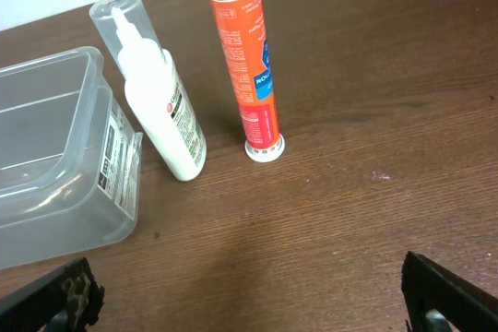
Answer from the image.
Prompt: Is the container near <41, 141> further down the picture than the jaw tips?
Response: No.

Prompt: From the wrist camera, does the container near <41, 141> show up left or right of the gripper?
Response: Left.

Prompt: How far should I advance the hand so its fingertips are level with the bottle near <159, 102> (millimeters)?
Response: 126 mm.

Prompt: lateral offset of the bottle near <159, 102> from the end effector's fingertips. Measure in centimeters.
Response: Left: 5.2 cm.

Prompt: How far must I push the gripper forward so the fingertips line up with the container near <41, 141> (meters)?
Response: 0.211 m.

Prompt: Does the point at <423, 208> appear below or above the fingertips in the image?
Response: Above.

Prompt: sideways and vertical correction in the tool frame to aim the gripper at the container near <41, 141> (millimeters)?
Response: Left: 198 mm, down: 33 mm.

